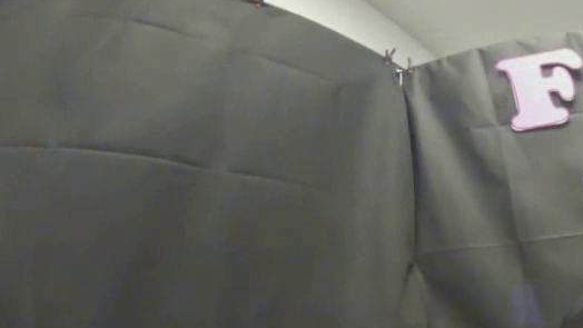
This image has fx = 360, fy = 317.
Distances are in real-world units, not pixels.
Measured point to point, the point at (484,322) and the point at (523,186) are 46.3 cm apart.
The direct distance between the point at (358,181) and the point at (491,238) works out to 42.6 cm.
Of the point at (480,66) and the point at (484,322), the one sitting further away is the point at (480,66).
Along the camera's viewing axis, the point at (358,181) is 101.9 cm out.
